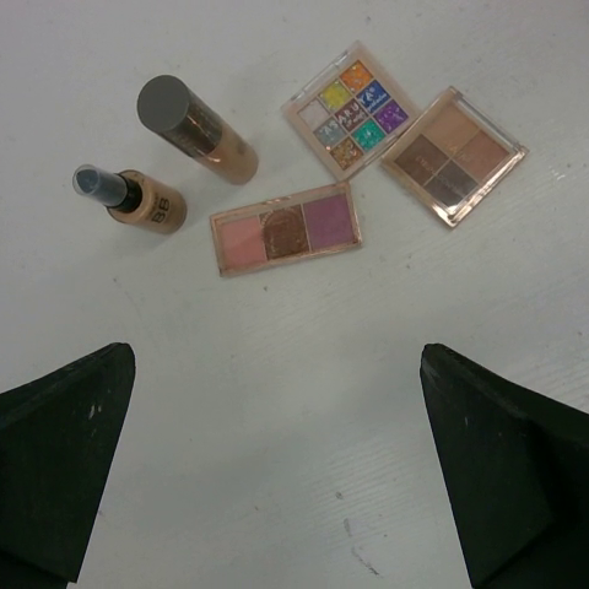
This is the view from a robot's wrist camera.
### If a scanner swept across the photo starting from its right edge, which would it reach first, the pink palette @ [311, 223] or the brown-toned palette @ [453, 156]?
the brown-toned palette

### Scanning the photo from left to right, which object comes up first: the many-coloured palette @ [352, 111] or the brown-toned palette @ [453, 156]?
the many-coloured palette

